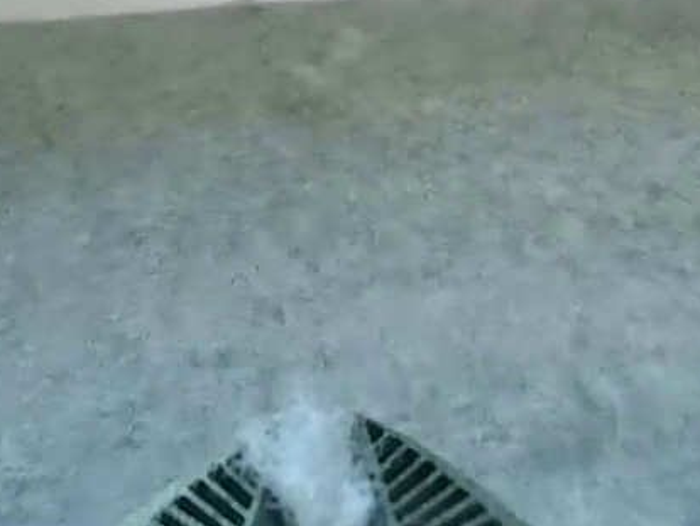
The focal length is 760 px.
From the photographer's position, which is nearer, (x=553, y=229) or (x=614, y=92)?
(x=553, y=229)

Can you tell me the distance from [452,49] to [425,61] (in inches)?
0.71

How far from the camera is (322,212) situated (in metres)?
0.333

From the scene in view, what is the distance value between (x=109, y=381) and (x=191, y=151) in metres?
0.139

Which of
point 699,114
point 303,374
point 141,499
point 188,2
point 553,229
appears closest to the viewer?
point 141,499

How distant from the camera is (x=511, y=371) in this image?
264 mm

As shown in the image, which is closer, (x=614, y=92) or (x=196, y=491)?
(x=196, y=491)

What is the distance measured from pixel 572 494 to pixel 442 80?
0.779ft

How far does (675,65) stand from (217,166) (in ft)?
0.764

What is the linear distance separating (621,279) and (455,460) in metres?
0.102

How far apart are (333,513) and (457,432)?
0.142 metres

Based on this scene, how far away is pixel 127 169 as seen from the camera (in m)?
0.366

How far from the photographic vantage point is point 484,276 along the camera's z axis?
11.70 inches

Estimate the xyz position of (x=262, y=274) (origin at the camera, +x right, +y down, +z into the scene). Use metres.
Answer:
(-0.035, 0.005, 0.307)

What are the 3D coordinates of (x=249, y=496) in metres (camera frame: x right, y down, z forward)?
(-0.015, 0.035, 0.112)

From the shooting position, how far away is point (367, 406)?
0.844 feet

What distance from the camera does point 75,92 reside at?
0.420 metres

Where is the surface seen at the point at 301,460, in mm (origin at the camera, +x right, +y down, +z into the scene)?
(-7, 30, 116)

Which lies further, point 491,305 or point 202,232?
point 202,232

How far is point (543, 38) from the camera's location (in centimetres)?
42.0

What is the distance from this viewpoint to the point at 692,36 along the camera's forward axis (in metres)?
0.409

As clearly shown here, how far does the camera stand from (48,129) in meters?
0.397

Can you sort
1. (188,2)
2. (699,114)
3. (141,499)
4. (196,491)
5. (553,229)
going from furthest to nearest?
(188,2)
(699,114)
(553,229)
(141,499)
(196,491)
